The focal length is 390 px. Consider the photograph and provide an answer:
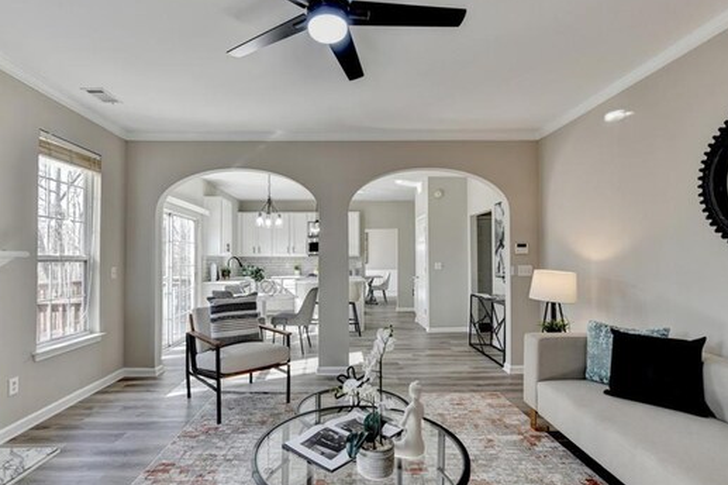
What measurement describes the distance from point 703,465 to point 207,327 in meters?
3.62

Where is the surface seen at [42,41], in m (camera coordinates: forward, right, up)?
(2.59, -2.10, 1.31)

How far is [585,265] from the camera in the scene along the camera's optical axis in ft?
12.0

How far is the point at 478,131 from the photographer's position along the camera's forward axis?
4413mm

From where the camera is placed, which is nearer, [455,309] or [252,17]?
[252,17]

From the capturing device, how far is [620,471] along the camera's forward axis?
77.1 inches

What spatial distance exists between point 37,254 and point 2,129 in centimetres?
96

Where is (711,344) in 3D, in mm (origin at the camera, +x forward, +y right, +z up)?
(2382, 2125, -627)

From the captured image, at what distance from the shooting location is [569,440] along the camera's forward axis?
103 inches

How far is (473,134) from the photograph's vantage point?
14.6ft

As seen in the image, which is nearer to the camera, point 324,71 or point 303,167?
point 324,71

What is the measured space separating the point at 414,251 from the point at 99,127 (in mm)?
6925

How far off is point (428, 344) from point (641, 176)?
3602mm

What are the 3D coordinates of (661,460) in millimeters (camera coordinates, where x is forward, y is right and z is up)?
(1717, 1326, -973)

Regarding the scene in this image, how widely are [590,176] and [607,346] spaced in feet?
5.35

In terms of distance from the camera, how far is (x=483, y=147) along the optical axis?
4.49 metres

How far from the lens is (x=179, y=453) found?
257cm

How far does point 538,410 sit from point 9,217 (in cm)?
410

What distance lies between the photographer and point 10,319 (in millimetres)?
2804

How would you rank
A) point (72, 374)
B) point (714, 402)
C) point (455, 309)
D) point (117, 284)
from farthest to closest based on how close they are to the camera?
point (455, 309) > point (117, 284) > point (72, 374) > point (714, 402)

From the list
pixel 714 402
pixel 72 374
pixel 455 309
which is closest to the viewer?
pixel 714 402

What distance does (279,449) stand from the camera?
75.7 inches
